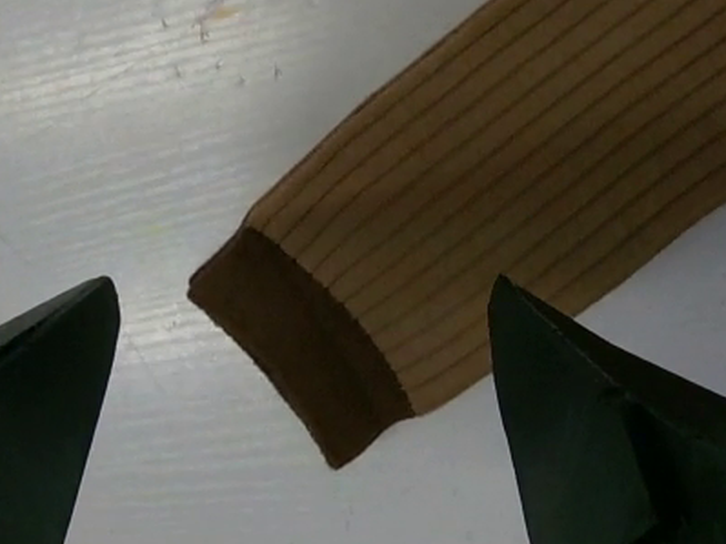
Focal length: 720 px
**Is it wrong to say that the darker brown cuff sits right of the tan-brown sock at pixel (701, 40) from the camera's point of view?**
yes

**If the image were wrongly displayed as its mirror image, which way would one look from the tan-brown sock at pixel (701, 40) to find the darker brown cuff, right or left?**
right

